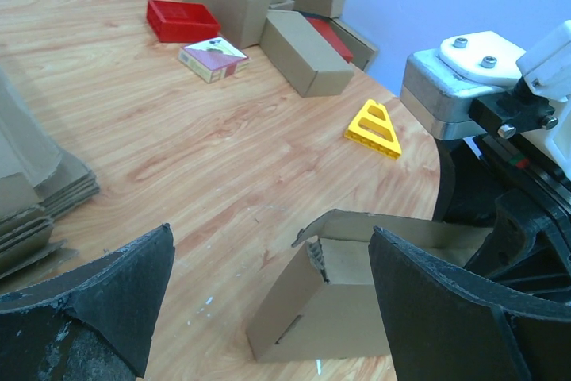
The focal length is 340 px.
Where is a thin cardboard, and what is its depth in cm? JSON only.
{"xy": [361, 47], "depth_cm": 73.1}
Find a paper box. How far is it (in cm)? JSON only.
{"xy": [211, 57], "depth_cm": 51.1}
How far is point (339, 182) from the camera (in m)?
0.47
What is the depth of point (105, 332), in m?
0.09
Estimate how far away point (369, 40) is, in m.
0.74
